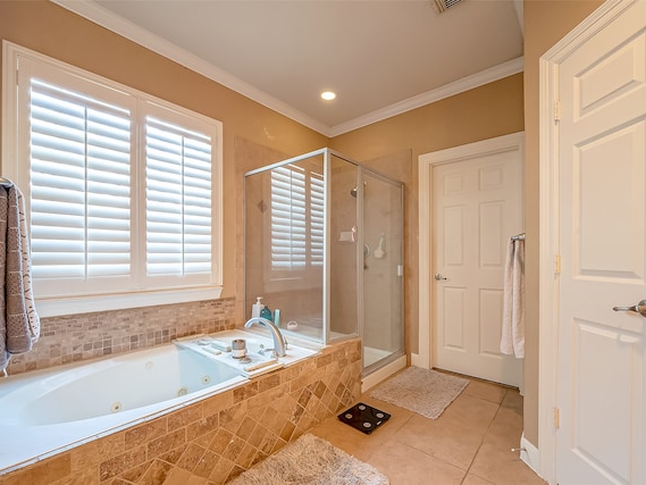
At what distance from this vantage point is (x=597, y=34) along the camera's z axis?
4.03 feet

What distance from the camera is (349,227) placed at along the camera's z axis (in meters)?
2.47

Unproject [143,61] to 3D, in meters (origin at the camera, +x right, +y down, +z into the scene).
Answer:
(-1.23, -1.24, 2.02)

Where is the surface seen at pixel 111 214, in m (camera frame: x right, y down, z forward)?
(-1.31, -0.17, 1.83)

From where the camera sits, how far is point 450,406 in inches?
86.0

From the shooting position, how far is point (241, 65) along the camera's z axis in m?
2.35

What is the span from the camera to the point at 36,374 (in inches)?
62.3

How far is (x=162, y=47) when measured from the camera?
209 cm

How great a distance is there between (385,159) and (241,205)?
5.15ft

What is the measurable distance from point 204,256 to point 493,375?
2633mm

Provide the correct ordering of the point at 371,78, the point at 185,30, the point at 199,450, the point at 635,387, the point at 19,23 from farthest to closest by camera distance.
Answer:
the point at 371,78
the point at 185,30
the point at 19,23
the point at 199,450
the point at 635,387

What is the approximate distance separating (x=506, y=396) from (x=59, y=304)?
3.12 meters

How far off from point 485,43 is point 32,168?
2.94m

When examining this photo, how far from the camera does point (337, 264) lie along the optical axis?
2.35m

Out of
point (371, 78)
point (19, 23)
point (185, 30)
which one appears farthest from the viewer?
point (371, 78)

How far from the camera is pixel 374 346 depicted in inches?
104

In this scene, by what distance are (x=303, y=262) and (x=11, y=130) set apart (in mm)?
1938

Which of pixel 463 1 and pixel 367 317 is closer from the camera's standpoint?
pixel 463 1

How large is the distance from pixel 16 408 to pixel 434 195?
10.3 feet

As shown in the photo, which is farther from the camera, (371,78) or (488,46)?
(371,78)

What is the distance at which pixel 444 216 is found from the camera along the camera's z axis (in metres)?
2.81

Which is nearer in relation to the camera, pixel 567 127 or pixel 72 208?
pixel 567 127

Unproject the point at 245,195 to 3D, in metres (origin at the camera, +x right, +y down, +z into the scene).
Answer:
(-0.68, -0.41, 2.60)
